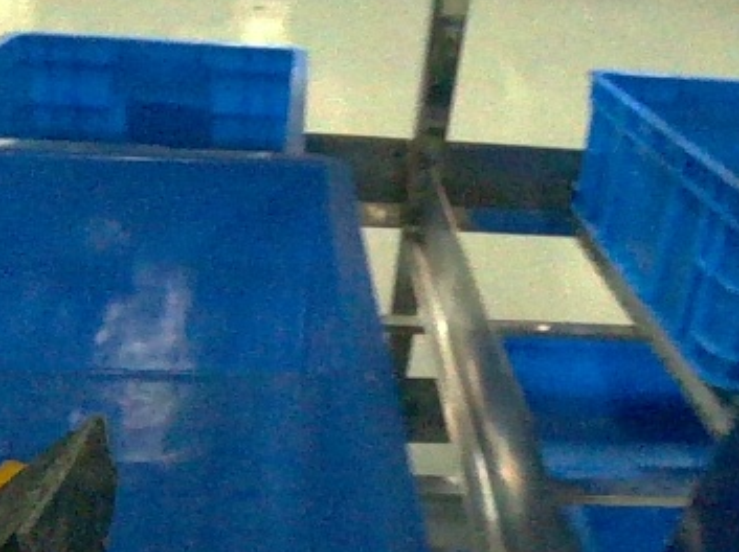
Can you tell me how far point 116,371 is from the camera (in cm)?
60.1

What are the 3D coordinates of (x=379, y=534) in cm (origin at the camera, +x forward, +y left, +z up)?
(27.3, -0.3, -8.4)

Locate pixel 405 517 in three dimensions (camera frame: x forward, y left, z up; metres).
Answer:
(0.281, -0.012, -0.081)

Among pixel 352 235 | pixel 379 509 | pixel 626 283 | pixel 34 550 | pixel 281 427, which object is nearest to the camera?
pixel 34 550

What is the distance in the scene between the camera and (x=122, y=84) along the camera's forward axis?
967mm

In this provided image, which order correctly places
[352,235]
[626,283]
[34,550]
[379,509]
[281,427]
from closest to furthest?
[34,550] < [379,509] < [352,235] < [281,427] < [626,283]

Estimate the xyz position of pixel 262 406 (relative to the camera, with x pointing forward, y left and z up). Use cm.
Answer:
(58.4, 7.4, -9.0)

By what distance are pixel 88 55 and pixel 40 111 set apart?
0.288 ft

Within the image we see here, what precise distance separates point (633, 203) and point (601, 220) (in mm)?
89

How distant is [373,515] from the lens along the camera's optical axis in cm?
28.0

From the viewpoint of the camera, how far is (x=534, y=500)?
1.659 ft

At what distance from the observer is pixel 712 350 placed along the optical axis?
2.159ft

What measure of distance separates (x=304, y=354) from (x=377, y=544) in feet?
1.11

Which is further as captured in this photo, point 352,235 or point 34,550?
point 352,235

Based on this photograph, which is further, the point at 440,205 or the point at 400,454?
the point at 440,205

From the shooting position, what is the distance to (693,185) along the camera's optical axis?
2.281 feet

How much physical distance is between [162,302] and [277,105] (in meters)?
0.46

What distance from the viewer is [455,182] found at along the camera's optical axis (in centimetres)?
104.4

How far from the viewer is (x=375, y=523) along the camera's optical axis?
0.907 feet

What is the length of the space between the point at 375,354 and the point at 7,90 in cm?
69.5

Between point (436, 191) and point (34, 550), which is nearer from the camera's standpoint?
point (34, 550)

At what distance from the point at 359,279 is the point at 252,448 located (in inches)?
7.16

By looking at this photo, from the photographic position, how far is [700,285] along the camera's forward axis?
2.273ft
